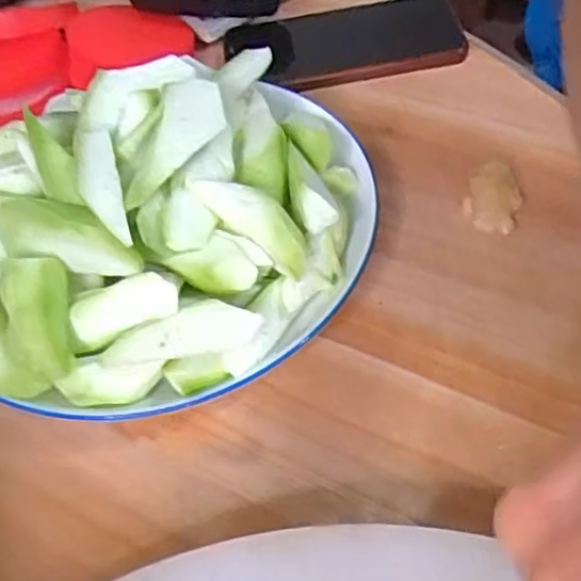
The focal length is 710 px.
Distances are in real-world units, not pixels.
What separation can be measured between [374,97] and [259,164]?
15.0 centimetres

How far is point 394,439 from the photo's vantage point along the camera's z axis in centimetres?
32.0

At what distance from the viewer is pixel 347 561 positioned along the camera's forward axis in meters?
0.255

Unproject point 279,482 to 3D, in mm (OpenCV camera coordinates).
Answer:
(-5, 86, 310)

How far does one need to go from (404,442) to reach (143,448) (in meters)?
0.123

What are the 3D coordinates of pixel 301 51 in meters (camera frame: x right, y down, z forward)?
(0.008, -0.177, 0.548)

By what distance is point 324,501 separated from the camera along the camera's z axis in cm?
30.3

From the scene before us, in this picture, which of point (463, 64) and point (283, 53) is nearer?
point (463, 64)

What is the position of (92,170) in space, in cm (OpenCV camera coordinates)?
(-8.9, -5.3, 32.4)

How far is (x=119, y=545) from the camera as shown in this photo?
0.300 metres

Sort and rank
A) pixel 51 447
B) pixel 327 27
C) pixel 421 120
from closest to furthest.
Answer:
pixel 51 447 < pixel 421 120 < pixel 327 27

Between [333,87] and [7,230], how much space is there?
0.246 m

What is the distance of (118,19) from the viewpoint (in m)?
0.511

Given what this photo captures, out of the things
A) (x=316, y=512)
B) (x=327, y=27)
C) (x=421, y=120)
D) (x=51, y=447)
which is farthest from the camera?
(x=327, y=27)

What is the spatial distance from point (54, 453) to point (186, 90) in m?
0.183

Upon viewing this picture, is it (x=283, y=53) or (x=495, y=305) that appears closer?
(x=495, y=305)

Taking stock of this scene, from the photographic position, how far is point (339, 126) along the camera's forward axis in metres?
0.416

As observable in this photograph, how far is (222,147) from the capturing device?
0.346m

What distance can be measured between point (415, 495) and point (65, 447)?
0.550 ft

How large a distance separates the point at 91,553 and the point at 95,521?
1.5 cm

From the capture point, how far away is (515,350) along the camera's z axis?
1.116ft

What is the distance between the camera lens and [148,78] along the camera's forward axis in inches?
14.10

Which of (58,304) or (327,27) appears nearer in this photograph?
(58,304)
